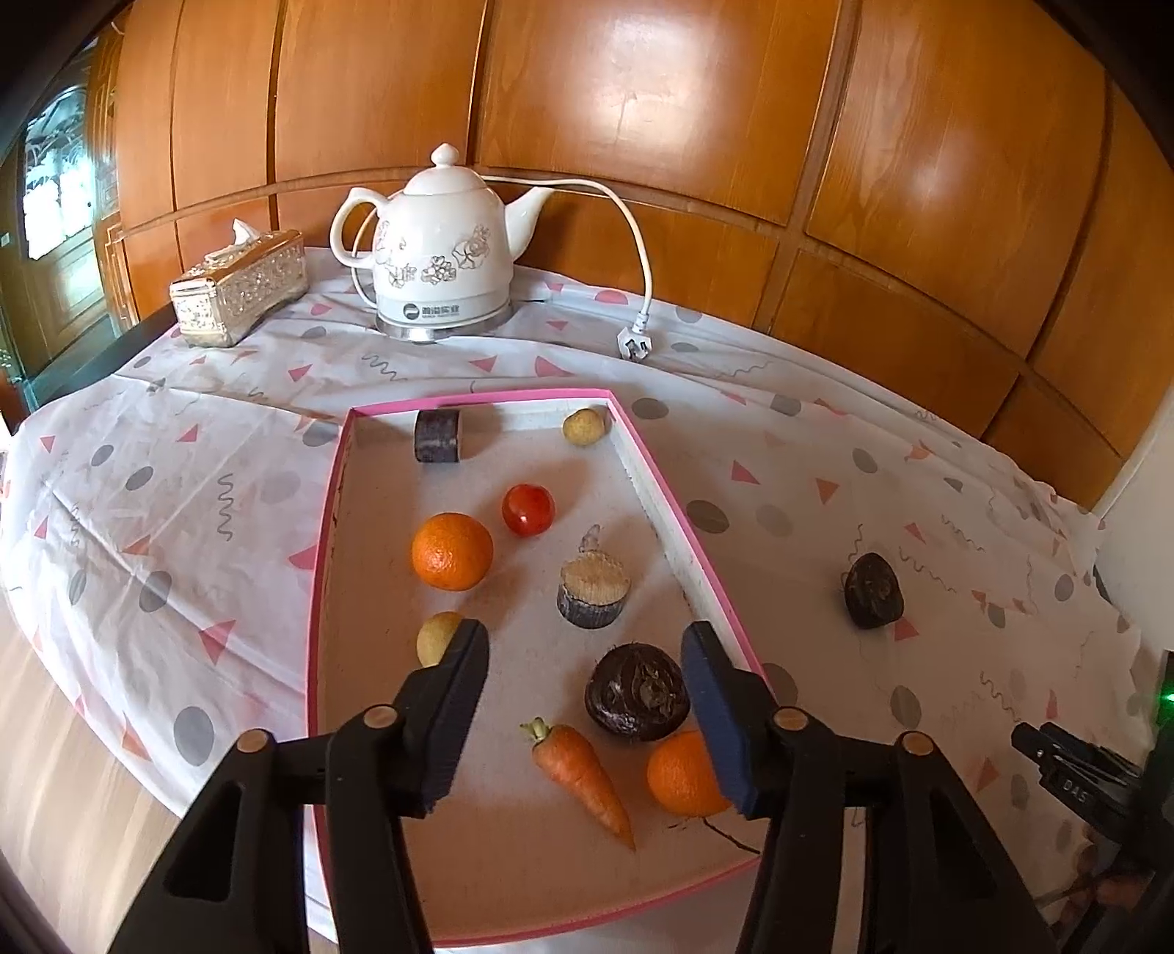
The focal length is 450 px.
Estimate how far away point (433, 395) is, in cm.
33.3
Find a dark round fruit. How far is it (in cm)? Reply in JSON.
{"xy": [637, 694], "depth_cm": 17.3}
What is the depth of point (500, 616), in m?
0.22
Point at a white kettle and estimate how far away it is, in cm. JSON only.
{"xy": [445, 254], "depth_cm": 35.1}
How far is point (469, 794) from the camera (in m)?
0.15
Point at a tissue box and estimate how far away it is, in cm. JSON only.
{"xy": [239, 298], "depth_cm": 37.2}
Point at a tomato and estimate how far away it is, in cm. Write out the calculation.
Pixel: (529, 508)
Endpoints: (501, 510), (555, 510)
Size in the image = 555 - 501 = 54 px
Actual size ~ 2.9 cm
Depth = focal length * actual size / size in the image = 450 * 2.9 / 54 = 24.2 cm
